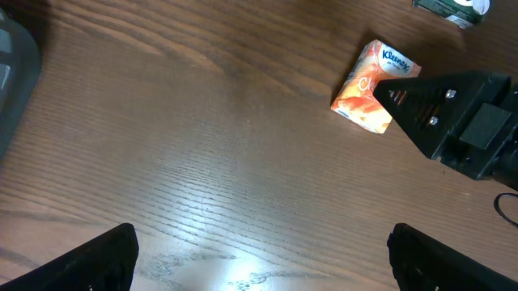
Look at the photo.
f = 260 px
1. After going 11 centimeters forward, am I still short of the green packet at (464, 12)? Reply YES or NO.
YES
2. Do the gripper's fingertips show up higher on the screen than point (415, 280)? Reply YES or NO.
YES
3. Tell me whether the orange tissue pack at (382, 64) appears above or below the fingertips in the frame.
above
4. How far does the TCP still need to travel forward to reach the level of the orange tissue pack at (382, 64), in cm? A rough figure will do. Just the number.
18
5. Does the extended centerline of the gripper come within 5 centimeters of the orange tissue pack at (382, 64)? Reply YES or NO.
NO
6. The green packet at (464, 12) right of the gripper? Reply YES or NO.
YES
